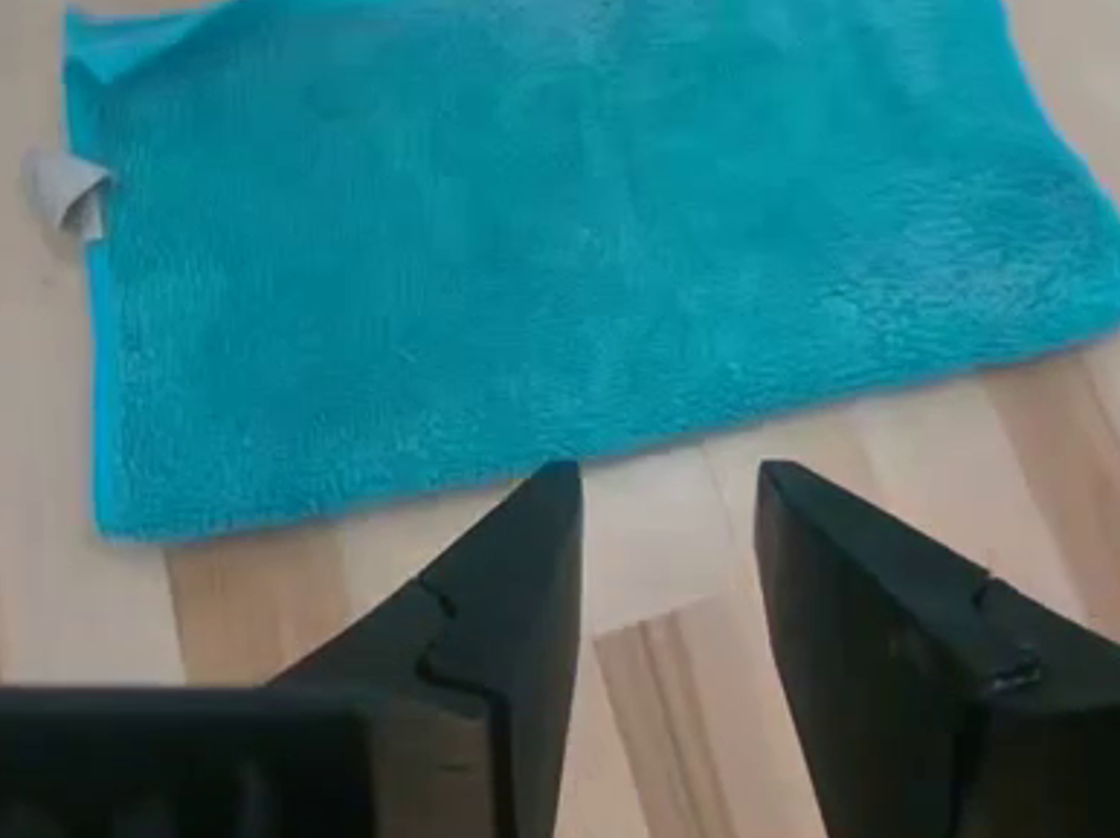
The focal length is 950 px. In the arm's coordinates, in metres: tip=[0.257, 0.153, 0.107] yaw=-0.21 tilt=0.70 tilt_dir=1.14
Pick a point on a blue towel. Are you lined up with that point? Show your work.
Blue towel: at (573, 210)
Going straight down, the gripper lands at: (529, 570)
Gap right in the picture ~ 0.009 m
Gap up in the picture ~ 0.095 m
Picture right, in the arm's axes = (cos(yaw), sin(yaw)) = (cos(-0.21), sin(-0.21)) = (0.978, -0.208)
Picture up, in the arm's axes = (-sin(yaw), cos(yaw)) = (0.208, 0.978)
Move = gap right * picture right + gap up * picture up = 0.009 * (0.978, -0.208) + 0.095 * (0.208, 0.978) = (0.029, 0.091) m
New position = tip + move = (0.257, 0.153) + (0.029, 0.091) = (0.286, 0.244) m
Distance to move = sqrt(0.029**2 + 0.091**2) = 0.096 m
Lined up (within 0.02 m)? 0.096 >= 0.02, so no
